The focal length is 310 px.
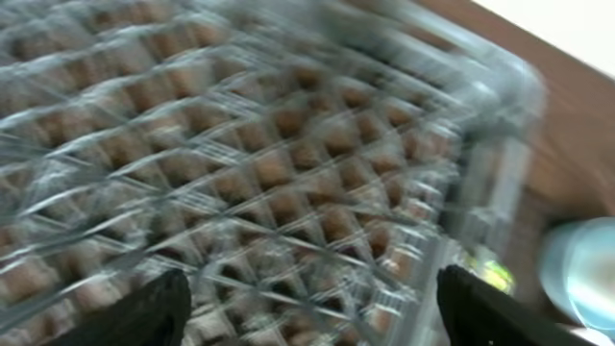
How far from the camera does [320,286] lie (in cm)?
31.5

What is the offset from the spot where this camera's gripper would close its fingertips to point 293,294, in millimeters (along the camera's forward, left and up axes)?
(214, 14, -87)

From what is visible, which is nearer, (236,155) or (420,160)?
(236,155)

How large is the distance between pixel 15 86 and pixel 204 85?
0.519 feet

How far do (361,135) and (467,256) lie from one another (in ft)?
0.503

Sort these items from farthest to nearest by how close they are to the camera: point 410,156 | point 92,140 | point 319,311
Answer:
point 410,156, point 319,311, point 92,140

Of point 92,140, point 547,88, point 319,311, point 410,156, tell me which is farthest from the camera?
point 547,88

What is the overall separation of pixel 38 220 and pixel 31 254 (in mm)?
30

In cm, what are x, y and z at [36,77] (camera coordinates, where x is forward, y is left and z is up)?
(27.3, 24.1, 8.5)

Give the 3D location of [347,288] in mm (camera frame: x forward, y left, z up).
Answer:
(320, -39, -119)

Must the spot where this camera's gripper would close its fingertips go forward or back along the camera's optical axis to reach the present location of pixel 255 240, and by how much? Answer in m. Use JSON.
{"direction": "forward", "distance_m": 0.210}

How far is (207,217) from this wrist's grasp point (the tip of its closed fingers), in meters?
0.223

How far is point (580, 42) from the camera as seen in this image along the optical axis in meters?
0.381

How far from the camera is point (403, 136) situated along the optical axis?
0.344m

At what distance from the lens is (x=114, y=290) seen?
27.9cm

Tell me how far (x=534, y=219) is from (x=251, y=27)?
399 mm

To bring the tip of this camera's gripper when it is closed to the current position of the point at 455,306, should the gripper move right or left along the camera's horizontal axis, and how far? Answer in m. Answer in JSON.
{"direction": "right", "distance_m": 0.039}

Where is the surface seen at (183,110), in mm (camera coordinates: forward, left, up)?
(293, 119, 60)

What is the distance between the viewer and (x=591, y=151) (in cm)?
40.8

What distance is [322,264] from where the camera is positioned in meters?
0.317

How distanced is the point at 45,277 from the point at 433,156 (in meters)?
0.393

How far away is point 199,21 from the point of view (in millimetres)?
301

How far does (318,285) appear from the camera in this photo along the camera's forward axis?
1.032 feet

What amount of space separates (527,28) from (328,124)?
29.4cm

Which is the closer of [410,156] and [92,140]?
[92,140]

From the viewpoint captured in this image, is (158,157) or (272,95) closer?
(158,157)

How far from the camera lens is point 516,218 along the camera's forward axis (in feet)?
1.231
